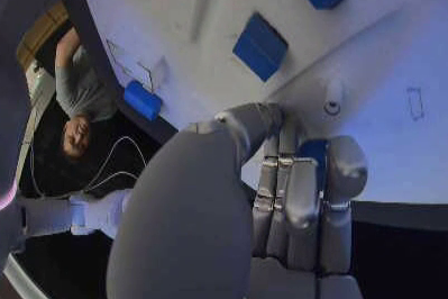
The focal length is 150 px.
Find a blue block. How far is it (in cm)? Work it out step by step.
Location: (259, 44)
Endpoints: (243, 30), (279, 66)
Apparent size = sqrt((279 - 243)**2 + (66 - 30)**2) = 51 px
Physical size ~ 2.0 cm
Distance from the camera = focal length * physical size / apparent size = 150 * 2.0 / 51 = 5.9 cm
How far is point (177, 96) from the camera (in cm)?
17.6
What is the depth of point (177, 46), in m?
0.11
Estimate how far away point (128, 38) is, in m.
0.11
